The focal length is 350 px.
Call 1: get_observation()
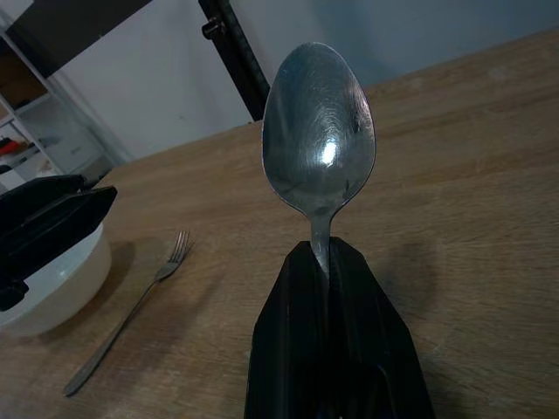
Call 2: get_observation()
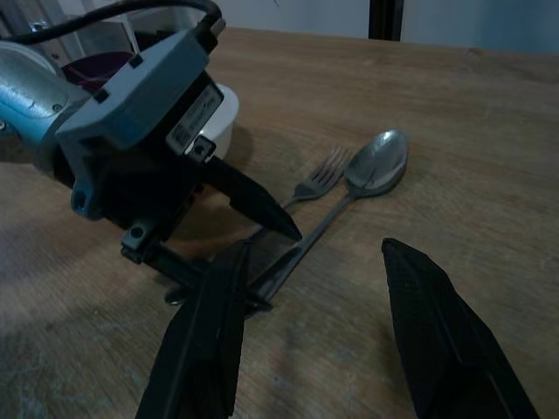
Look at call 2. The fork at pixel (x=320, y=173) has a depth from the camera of 28.6 cm.
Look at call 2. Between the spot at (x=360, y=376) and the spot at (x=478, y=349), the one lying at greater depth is the spot at (x=360, y=376).
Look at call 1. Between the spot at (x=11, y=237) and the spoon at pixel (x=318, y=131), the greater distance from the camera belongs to the spot at (x=11, y=237).
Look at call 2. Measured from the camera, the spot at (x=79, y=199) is 17.6 cm away.
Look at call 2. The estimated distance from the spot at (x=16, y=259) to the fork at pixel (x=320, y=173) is 24.3 cm.
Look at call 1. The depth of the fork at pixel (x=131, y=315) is 32.7 cm.
